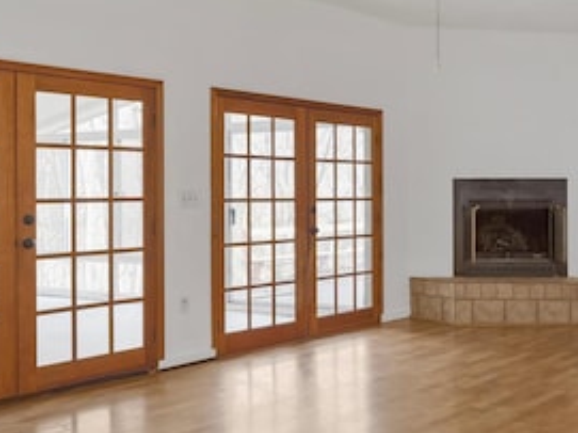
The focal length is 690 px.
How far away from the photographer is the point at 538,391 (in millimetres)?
4268

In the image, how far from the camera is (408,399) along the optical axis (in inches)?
163

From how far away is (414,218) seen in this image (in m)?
6.69

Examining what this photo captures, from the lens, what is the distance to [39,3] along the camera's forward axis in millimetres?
4326

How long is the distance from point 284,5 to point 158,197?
1938mm

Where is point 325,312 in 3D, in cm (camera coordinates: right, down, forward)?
(34, 85, 612)

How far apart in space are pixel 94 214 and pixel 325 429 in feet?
6.90

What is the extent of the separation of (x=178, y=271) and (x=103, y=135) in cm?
109

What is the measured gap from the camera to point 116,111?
4742 millimetres

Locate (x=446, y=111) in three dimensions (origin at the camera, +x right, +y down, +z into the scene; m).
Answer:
(1.58, -1.04, 6.73)

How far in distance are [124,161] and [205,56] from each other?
101cm

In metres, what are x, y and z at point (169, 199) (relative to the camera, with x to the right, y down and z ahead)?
(-0.83, -0.12, 4.99)

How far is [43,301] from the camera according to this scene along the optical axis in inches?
175

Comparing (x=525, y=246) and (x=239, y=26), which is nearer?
(x=239, y=26)

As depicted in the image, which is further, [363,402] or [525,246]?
[525,246]

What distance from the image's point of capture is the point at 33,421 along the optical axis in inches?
157

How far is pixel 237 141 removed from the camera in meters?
5.45

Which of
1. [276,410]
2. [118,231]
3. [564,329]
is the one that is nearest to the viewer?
[276,410]

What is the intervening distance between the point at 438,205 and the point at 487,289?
3.08ft

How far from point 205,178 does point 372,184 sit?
74.1 inches

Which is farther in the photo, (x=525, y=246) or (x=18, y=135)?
(x=525, y=246)

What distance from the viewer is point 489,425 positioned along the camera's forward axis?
3.67m

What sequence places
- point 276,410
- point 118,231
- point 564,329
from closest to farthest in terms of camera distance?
point 276,410 < point 118,231 < point 564,329
